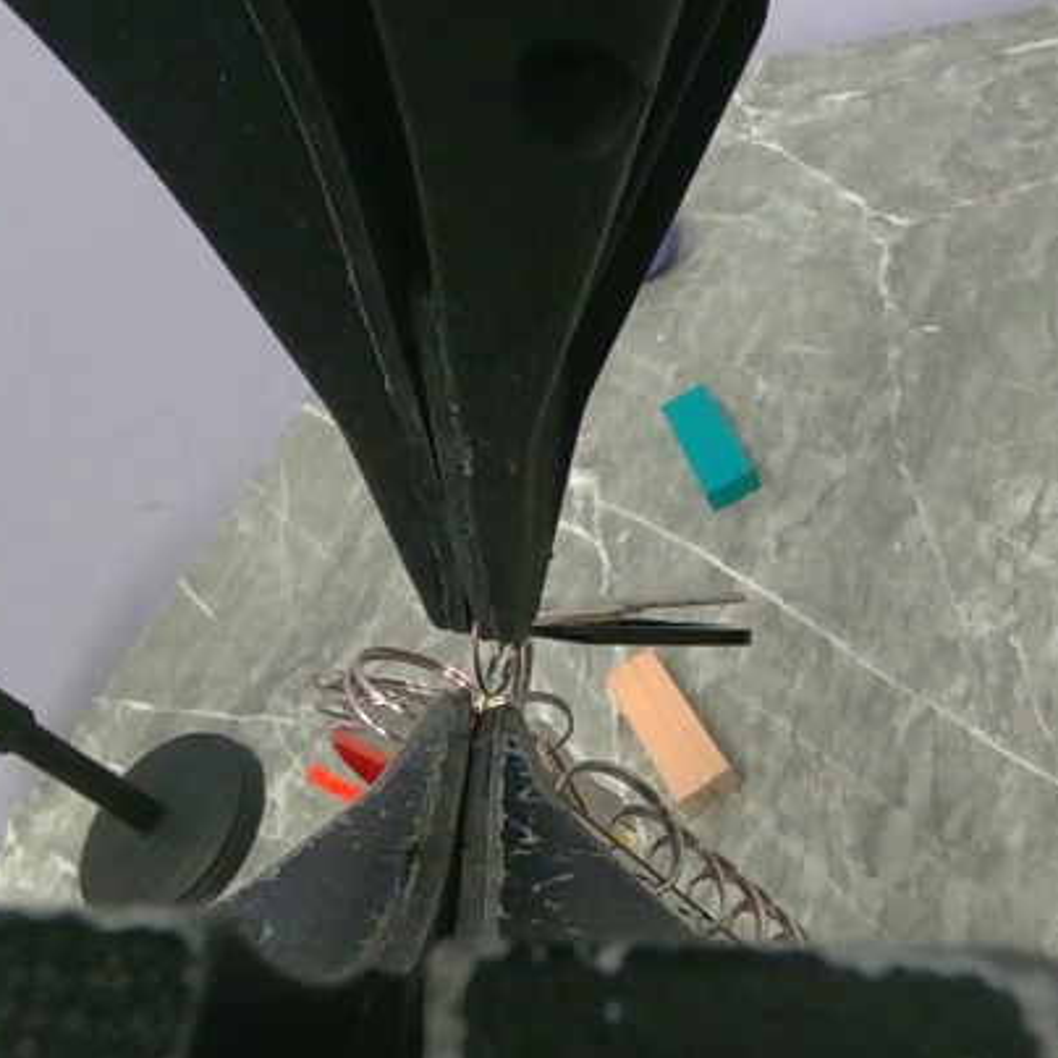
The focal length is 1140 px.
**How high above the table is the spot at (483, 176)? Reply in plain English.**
Its height is 34.4 centimetres.

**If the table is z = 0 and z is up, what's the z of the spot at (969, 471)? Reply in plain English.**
Its height is 0.0 centimetres.

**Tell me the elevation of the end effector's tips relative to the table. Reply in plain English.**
The tips are 27.1 centimetres up.

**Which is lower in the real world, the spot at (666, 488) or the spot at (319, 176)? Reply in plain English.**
It's the spot at (666, 488).

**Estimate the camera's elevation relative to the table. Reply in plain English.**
It's 37.8 centimetres up.

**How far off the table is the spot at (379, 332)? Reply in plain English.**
It's 33.4 centimetres up.

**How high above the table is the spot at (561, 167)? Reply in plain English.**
It's 34.3 centimetres up.

